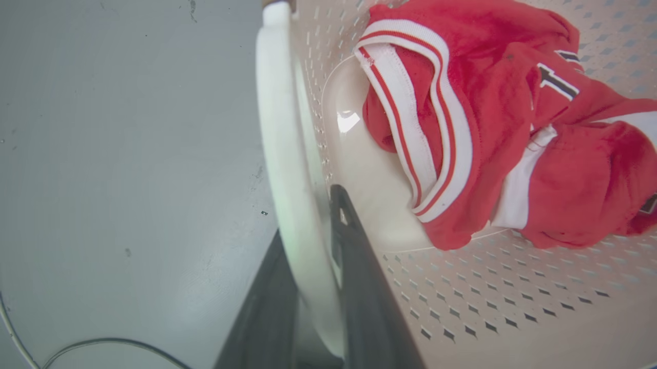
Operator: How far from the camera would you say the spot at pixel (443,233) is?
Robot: Roughly 24.5 centimetres.
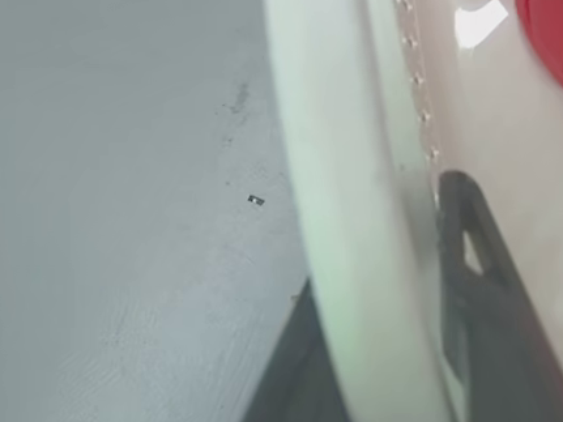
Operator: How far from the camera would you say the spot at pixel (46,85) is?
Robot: Roughly 42.7 centimetres.
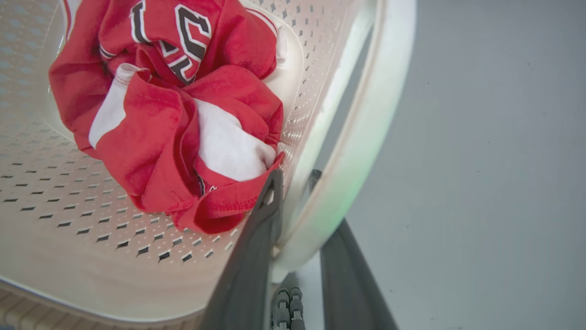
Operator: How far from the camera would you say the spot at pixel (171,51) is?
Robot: Roughly 17.5 centimetres.
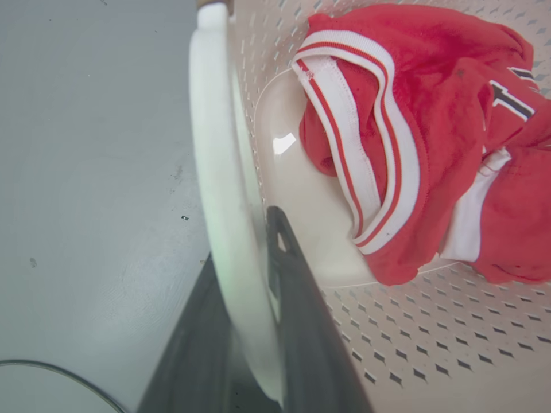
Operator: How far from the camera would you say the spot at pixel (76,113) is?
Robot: Roughly 38.8 centimetres.
